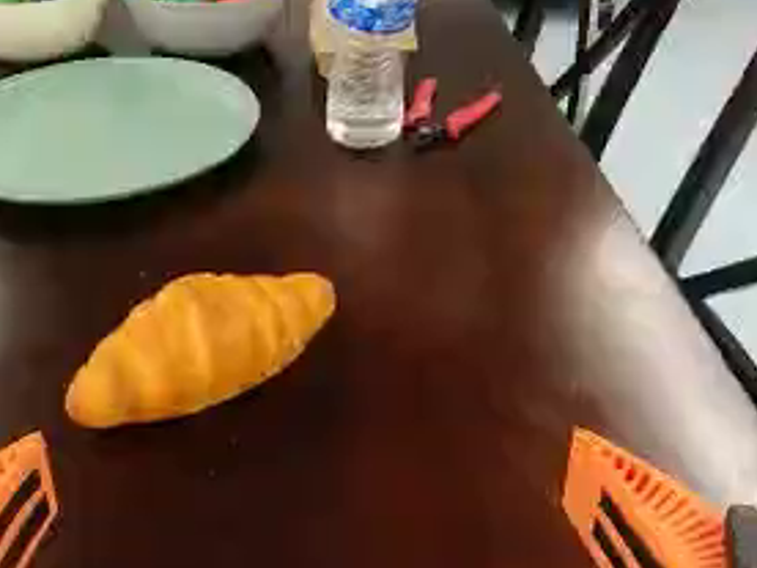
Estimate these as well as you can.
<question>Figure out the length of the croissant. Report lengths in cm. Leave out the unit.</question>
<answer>13.8</answer>
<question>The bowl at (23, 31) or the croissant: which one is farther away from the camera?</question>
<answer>bowl</answer>
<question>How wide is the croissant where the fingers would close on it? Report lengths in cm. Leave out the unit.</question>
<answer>5.9</answer>
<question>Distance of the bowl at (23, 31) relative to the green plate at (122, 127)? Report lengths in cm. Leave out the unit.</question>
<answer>17.9</answer>
